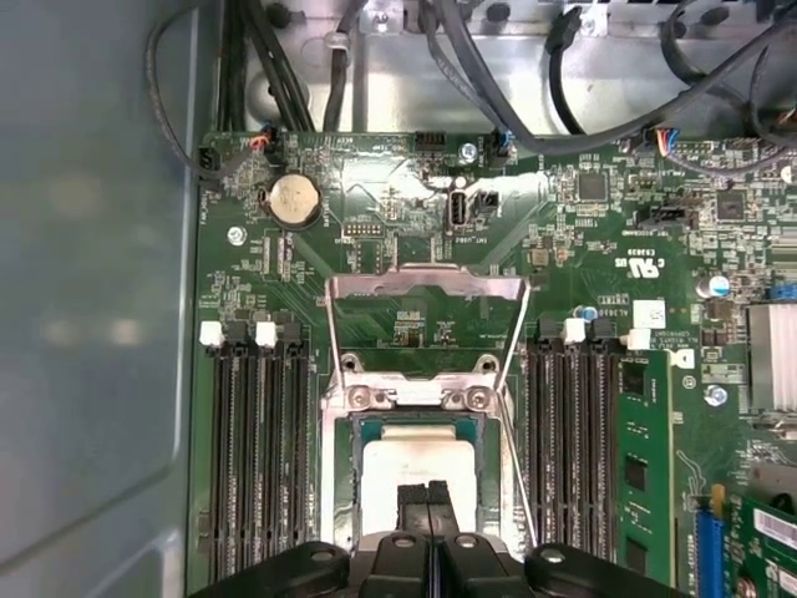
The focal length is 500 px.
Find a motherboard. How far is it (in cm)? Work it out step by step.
Pixel: (543, 335)
Opposite edges: (195, 361), (788, 367)
Size in pixels = √((788 - 195)² + (367 - 361)²) = 593 px
Physical size ≈ 23.1 cm
Distance = focal length · physical size / size in pixels = 500 · 23.1 / 593 = 19.5 cm
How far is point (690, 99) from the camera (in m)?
0.192
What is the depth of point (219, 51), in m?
0.221
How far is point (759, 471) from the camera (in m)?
0.171
